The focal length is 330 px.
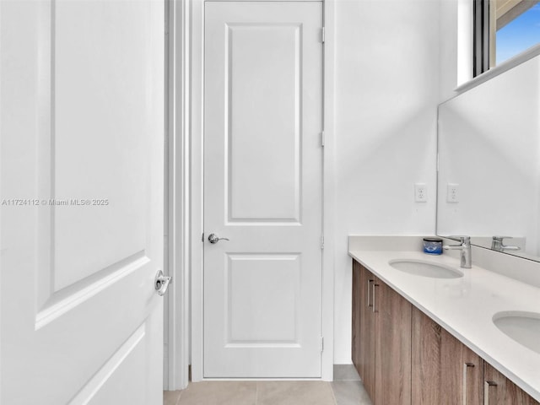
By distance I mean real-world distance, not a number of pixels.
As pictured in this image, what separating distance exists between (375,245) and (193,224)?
1.12 m

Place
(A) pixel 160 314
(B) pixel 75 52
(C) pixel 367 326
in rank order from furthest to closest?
(C) pixel 367 326
(A) pixel 160 314
(B) pixel 75 52

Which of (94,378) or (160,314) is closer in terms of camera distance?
(94,378)

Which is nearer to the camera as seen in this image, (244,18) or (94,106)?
(94,106)

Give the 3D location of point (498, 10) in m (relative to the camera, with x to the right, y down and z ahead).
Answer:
(1.19, -1.00, 1.72)

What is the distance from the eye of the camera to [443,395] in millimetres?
1033

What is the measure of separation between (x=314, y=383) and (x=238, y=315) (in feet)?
1.99

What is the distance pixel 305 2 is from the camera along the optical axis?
202 cm

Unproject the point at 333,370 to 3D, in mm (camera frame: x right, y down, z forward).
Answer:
(393, 1037, 2039)

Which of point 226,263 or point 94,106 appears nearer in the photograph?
point 94,106

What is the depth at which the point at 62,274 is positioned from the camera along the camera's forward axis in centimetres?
57

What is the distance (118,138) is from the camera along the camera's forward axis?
0.77 metres

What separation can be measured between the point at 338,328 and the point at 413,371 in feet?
2.76

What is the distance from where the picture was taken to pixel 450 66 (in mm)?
1950

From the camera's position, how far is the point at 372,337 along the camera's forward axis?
1.69 metres

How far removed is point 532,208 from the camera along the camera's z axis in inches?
54.4

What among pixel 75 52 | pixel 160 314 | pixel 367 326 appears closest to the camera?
pixel 75 52

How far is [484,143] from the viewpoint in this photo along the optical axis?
5.54 ft

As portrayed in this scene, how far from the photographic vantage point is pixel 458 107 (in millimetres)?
1874

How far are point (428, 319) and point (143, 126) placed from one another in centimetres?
110

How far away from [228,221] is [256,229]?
180 mm

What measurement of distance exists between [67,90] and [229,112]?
4.91 ft

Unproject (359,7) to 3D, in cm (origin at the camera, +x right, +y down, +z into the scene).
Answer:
(56, -121, 205)
